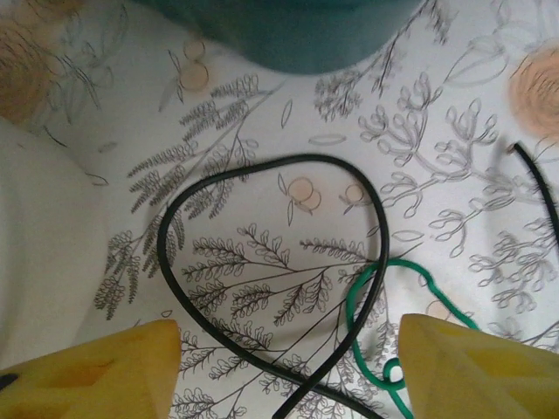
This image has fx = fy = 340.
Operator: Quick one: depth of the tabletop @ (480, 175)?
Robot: 13.0 centimeters
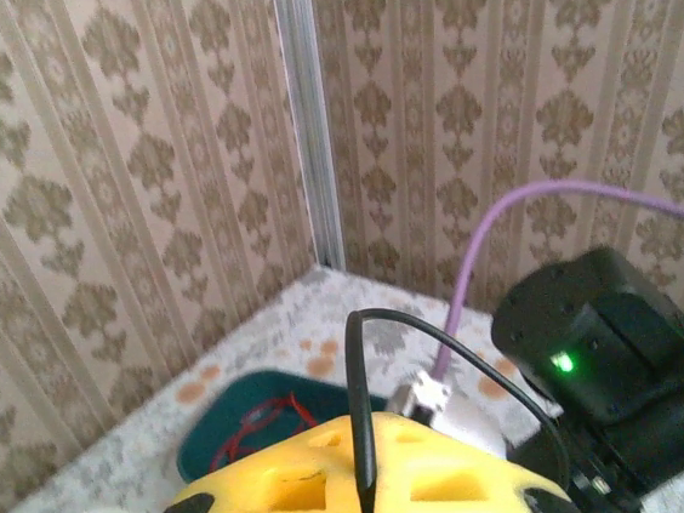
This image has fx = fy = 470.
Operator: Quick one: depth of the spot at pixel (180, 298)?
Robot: 68.1 centimeters
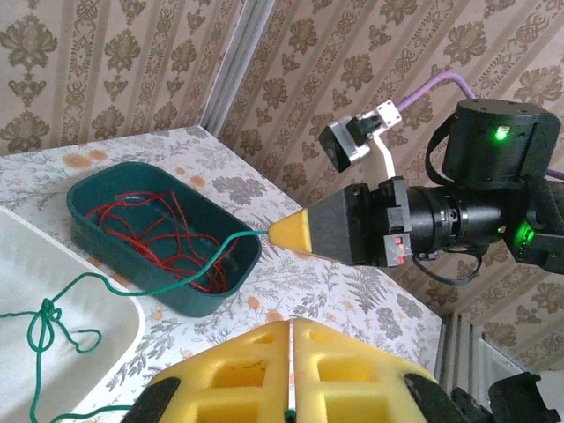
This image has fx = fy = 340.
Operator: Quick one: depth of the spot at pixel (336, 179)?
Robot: 77.8 centimeters
